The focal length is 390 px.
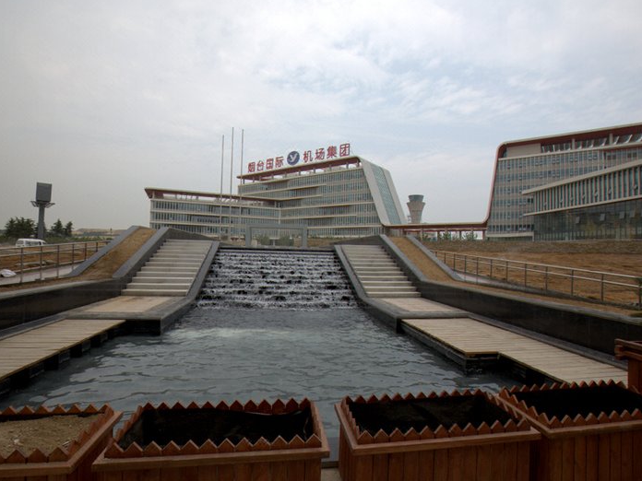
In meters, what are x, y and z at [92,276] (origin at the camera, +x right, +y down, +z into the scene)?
(-8.39, 1.35, 14.67)

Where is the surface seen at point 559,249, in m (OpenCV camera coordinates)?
(16.97, 0.64, 27.21)

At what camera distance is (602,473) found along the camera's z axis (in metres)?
3.12

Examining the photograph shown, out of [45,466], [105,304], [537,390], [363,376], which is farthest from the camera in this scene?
[105,304]

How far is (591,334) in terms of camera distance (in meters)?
7.73

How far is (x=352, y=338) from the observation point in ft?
35.4

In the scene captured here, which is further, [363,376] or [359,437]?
[363,376]

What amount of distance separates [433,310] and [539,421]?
980 cm

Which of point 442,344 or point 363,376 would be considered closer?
point 363,376

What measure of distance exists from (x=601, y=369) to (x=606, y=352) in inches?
44.5

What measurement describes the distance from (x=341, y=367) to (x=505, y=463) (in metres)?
5.45

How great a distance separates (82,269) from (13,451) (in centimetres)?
1423

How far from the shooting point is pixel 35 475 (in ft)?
8.18

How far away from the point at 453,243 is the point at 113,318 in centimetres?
3344

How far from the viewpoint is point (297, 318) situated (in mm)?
13615

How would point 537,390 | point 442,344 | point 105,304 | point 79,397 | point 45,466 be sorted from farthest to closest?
point 105,304 → point 442,344 → point 79,397 → point 537,390 → point 45,466

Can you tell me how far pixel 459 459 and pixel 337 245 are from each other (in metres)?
22.2

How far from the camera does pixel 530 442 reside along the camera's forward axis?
3229 millimetres

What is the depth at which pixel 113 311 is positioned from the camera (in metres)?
11.8

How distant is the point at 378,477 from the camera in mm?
2836

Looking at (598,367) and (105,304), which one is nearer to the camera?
(598,367)

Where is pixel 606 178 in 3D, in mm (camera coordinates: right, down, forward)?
(37772, -8209, 50374)

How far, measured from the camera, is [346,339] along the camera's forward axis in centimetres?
1065
